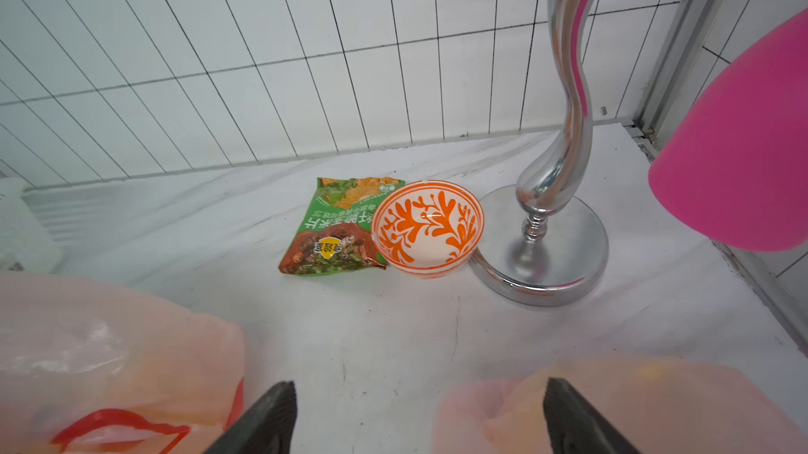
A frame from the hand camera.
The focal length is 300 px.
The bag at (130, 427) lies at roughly 18.3 cm from the camera.
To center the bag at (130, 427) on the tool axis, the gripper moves 17.6 cm to the left and 9.6 cm down.
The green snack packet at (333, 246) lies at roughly 34.1 cm from the camera.
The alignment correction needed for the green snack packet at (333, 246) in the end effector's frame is 9.9 cm to the left and 8.3 cm down.
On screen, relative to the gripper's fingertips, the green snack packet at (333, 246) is higher.
